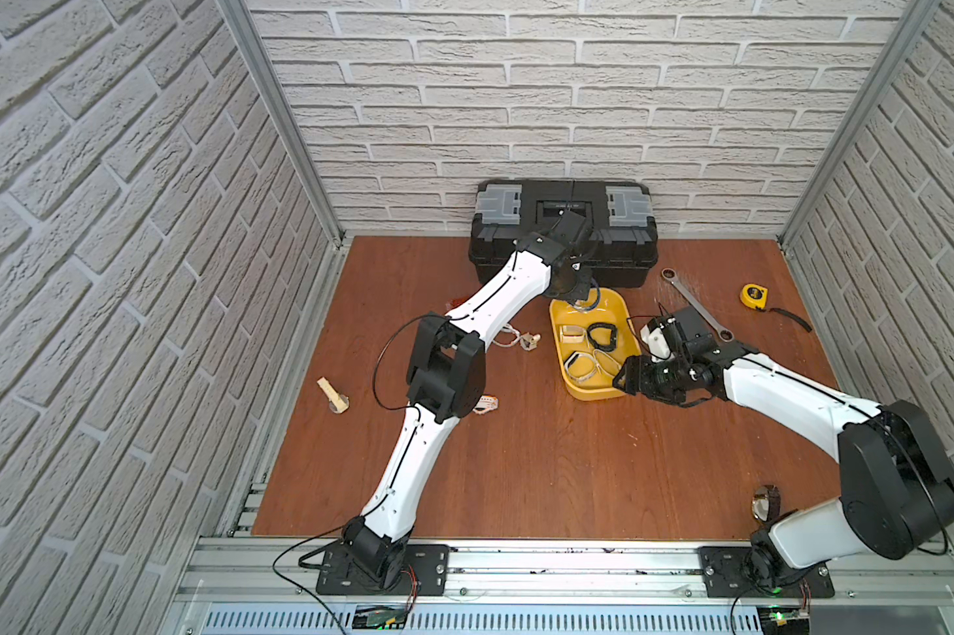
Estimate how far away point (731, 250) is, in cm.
122.1
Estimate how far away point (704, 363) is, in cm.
66.1
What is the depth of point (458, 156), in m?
1.092
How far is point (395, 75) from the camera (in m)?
0.942
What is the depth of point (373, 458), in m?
0.872
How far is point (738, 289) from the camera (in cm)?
111.9
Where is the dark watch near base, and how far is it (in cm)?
(766, 502), 77.7 cm
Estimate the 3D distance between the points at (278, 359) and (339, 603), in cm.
50.5
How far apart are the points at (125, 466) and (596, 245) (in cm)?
83.3
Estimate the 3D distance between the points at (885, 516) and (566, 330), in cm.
65.5
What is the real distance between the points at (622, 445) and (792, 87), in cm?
79.5
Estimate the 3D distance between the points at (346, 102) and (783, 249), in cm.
112.2
